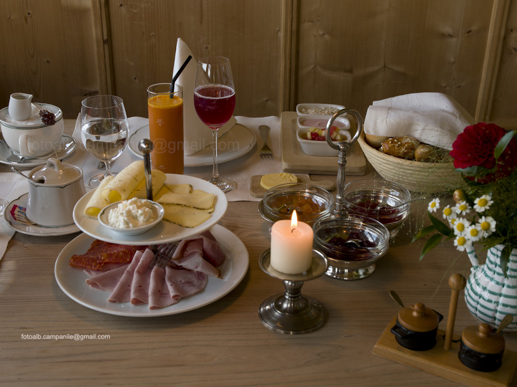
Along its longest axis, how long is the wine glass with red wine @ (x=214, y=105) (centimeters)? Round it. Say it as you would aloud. Twenty-three centimetres.
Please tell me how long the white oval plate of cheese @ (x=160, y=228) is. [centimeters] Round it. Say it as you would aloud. Twenty centimetres.
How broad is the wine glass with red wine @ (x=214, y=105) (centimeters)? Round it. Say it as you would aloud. Seven centimetres.
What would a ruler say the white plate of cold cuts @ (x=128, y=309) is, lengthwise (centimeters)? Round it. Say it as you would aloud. Twenty-six centimetres.
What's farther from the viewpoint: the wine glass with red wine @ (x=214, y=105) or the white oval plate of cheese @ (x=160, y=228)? The wine glass with red wine.
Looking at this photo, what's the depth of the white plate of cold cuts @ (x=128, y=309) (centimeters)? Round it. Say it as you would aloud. Ninety-seven centimetres.
